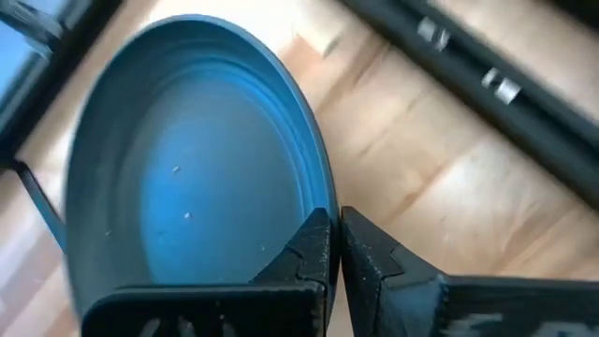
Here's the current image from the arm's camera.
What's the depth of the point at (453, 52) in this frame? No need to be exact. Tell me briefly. 13 centimeters.
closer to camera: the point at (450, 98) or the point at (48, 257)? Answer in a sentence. The point at (450, 98) sits closer.
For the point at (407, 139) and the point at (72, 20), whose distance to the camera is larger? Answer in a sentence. The point at (72, 20) is further away.
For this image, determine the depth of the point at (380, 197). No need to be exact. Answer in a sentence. It's roughly 15 centimeters from the lens.
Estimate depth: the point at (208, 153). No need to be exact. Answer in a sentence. It's roughly 17 centimeters from the lens.
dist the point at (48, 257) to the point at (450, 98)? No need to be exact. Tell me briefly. Around 29 centimeters.
